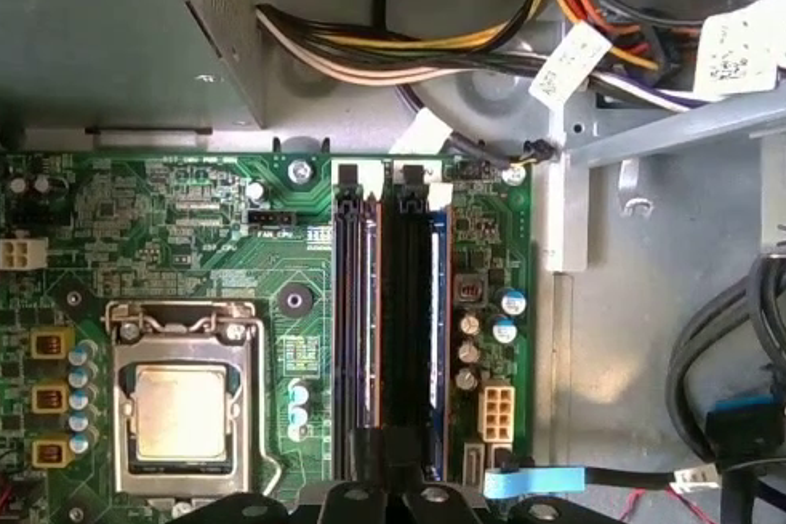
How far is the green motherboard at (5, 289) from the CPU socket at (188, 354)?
6.6 cm
